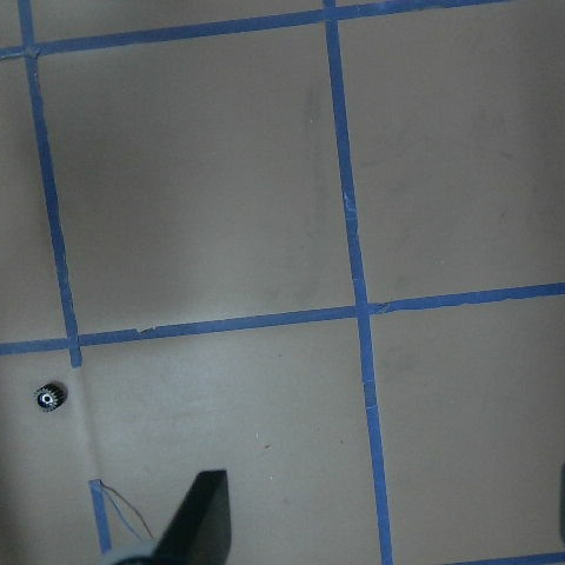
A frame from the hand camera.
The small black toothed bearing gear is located 15.8 inches from the end effector's fingertips.
